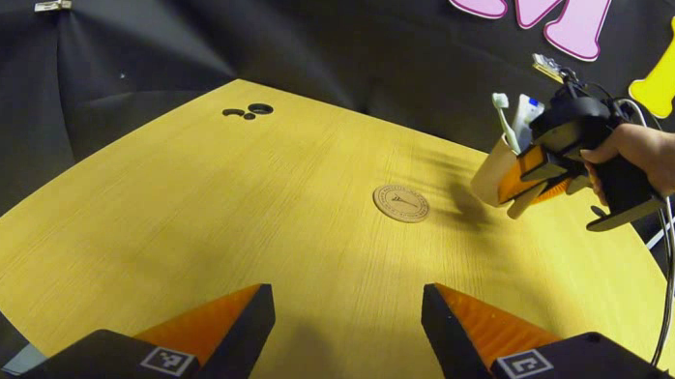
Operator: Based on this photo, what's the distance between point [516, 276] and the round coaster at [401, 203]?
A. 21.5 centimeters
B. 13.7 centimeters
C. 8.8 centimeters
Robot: A.
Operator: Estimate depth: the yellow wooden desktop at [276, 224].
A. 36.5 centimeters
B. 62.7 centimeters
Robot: A.
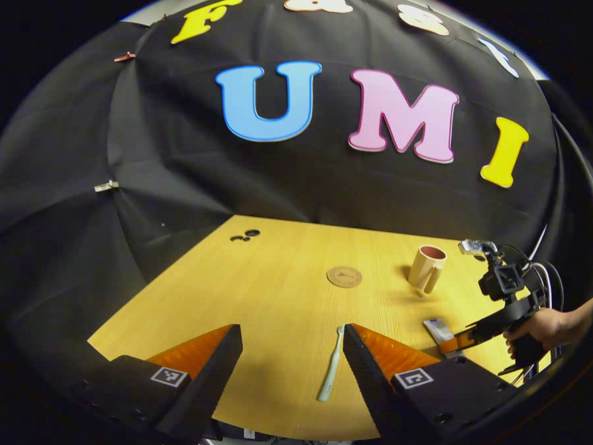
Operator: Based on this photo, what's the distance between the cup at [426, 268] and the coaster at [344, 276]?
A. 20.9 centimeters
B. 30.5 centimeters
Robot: A.
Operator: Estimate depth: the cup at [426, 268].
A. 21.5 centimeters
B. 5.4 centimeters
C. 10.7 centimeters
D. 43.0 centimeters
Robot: D.
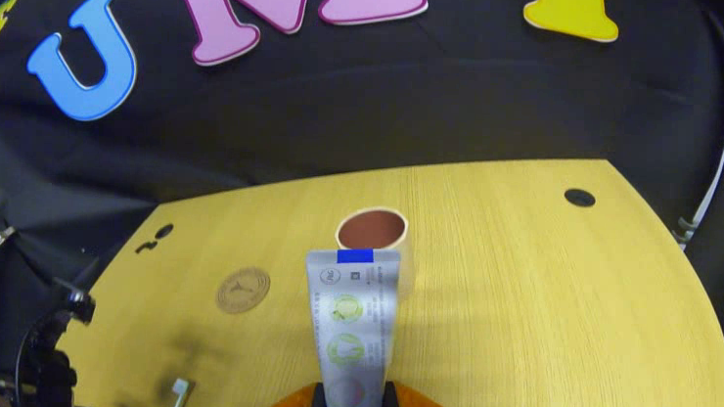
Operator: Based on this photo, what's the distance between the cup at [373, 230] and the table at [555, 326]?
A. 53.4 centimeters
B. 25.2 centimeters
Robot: B.
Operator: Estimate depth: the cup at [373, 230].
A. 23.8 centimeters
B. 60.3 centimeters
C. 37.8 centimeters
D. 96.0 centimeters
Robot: C.
